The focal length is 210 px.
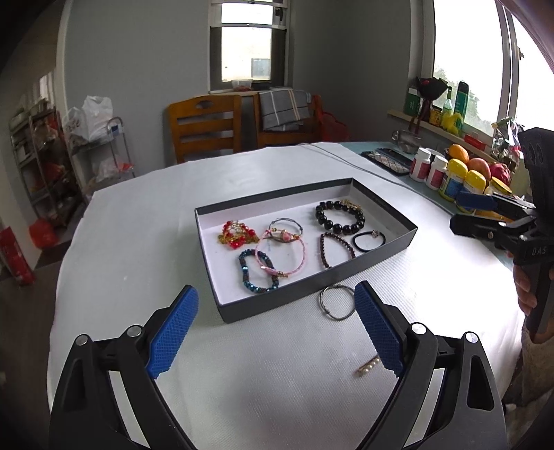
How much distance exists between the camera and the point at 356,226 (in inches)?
12.34

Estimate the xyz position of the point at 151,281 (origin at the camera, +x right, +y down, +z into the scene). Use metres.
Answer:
(-0.165, 0.070, 0.239)

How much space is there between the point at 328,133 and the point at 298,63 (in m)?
0.53

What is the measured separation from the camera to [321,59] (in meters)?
1.08

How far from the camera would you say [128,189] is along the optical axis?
1.407 feet

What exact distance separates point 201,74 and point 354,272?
50.52 inches

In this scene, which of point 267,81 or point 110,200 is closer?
point 110,200

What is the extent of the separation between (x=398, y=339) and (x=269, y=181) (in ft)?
1.36

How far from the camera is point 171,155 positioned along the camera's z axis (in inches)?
45.14

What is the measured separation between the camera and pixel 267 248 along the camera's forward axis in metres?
0.29

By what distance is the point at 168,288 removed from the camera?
23.4 centimetres

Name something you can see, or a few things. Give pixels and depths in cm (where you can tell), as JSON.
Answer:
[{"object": "round table", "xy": [139, 222], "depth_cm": 33.4}, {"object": "dark tray", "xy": [312, 289], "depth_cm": 22.9}, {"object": "pink cord", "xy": [287, 256]}, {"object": "thin metal ring", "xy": [338, 301]}, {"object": "pearl hair pin", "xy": [369, 367], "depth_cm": 16.3}, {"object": "black hair tie", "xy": [369, 241]}]

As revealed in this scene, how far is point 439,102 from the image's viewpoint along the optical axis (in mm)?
695

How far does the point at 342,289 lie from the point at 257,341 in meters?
0.12

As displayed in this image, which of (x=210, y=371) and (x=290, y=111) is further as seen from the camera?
(x=290, y=111)

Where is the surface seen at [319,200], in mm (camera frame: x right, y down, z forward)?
(77, -51, 385)

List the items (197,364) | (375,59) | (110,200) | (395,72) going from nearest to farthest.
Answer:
(197,364) < (110,200) < (395,72) < (375,59)

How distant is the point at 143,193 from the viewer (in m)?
0.41
